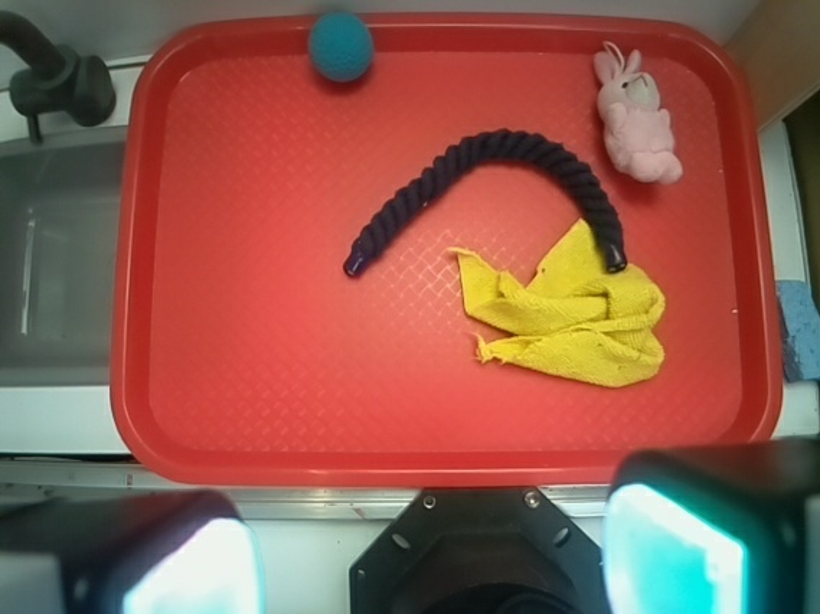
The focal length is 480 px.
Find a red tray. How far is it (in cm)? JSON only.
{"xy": [258, 376], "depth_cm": 29.6}
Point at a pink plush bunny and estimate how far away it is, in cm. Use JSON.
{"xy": [639, 124], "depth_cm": 28.2}
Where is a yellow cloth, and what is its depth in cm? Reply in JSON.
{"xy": [578, 309], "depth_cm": 27.4}
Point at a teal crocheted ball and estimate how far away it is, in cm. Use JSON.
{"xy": [340, 45], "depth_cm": 28.6}
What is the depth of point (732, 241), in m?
0.309
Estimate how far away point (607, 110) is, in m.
0.292
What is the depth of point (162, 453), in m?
0.280
